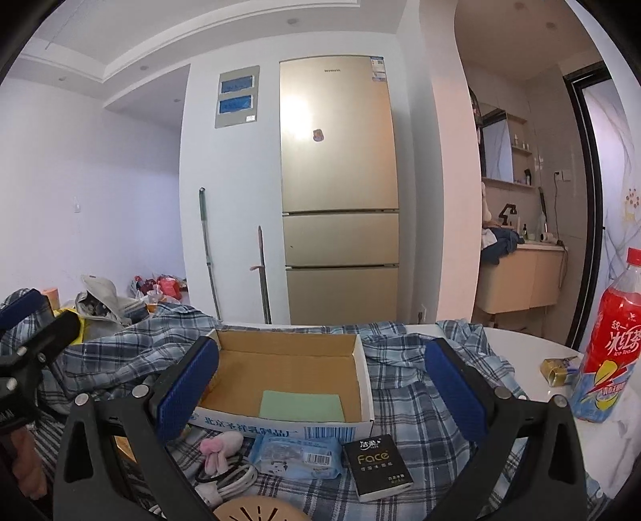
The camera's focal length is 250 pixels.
Input: Estimate depth: pixel (306,332).
(A) 103.6in
(B) 32.2in
(C) 57.8in
(D) 18.0in
Output: D
Input: Please report the distance between the lens and pixel (504,207).
(A) 51.2in
(B) 75.3in
(C) 23.6in
(D) 34.7in
Output: A
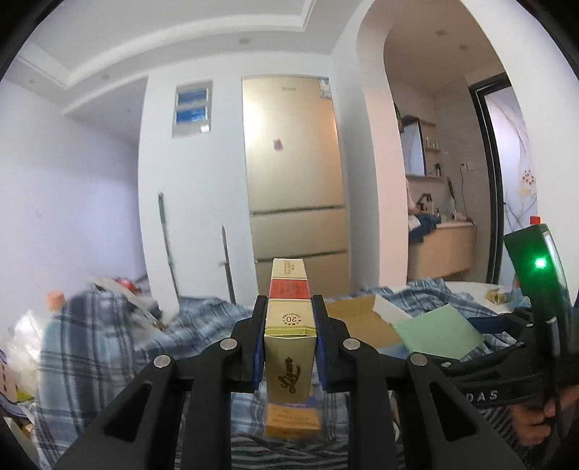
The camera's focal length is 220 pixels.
Input: Estimate depth: pixel (110,252).
(A) 94.2in
(B) 146.3in
(C) 227.2in
(D) 352.8in
Output: A
Input: Please report the distance between the lens and pixel (228,295).
(A) 65.3in
(B) 217.5in
(C) 119.2in
Output: A
